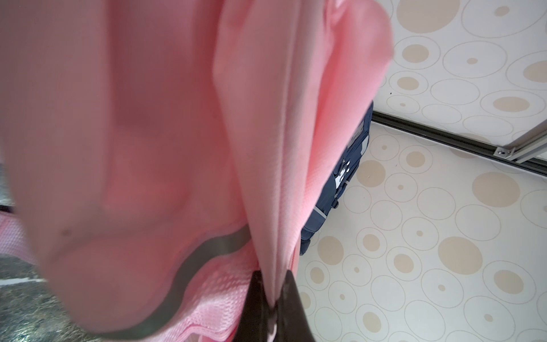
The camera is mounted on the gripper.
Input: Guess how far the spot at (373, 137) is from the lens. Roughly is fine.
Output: 81cm.
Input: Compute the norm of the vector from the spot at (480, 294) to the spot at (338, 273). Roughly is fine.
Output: 41cm.
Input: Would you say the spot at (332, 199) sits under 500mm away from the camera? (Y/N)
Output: N.
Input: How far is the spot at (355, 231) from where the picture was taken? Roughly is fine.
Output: 76cm.
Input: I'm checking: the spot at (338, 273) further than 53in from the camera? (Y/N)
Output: N.
